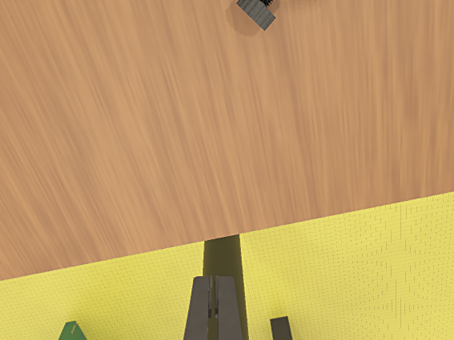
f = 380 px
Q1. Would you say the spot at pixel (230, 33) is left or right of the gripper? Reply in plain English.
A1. In the photo, the spot at pixel (230, 33) is found to the right of the gripper.

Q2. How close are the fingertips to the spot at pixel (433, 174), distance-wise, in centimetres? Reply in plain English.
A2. The gap between the jaw tips and the spot at pixel (433, 174) is about 25.0 centimeters.

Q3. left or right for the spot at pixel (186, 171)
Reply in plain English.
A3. In this image, the spot at pixel (186, 171) sits on the gripper's left.

